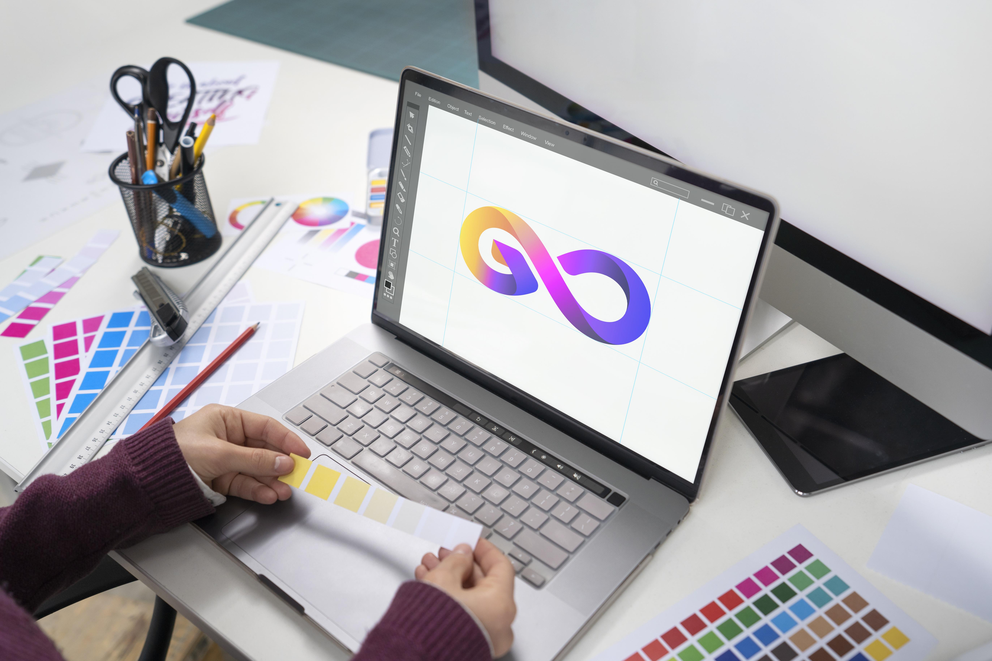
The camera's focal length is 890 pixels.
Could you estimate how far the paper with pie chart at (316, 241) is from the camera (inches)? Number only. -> 36.3
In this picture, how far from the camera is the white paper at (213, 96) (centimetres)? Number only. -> 120.6
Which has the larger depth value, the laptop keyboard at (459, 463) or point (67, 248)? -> point (67, 248)
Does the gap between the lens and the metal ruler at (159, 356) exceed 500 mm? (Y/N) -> Y
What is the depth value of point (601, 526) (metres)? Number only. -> 0.608
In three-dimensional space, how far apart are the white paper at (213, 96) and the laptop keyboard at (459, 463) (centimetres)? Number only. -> 78.1
